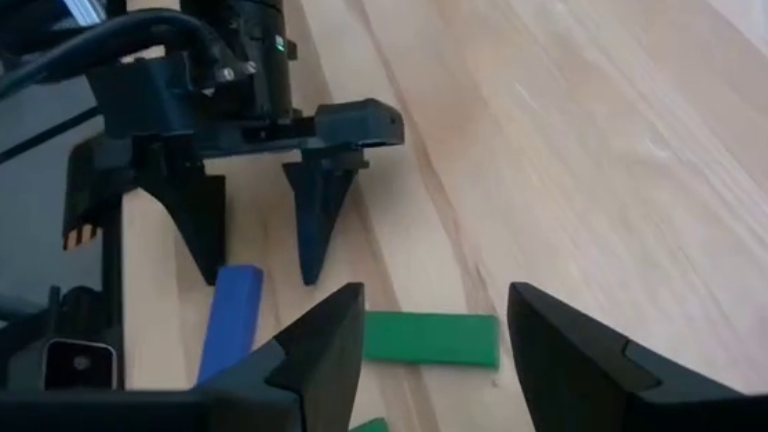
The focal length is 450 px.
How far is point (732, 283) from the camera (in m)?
0.202
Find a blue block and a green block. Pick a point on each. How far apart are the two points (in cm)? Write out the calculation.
Blue block: at (230, 331), depth ≈ 25.4 cm
Green block: at (408, 337), depth ≈ 22.2 cm
Offset across the image ≈ 10.1 cm
Depth offset = 25.4 - 22.2 = 3.2 cm
Straight-line distance = √(offset across the image² + depth offset²) = √(10.1² + 3.2²) = 10.6 cm
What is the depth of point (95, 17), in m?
0.418
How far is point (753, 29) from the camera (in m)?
0.246
